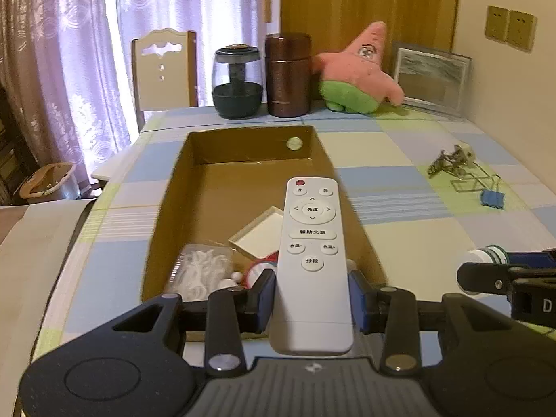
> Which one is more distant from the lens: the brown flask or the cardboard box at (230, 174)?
the brown flask
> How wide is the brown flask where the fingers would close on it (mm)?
102 millimeters
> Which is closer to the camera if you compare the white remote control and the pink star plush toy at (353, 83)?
the white remote control
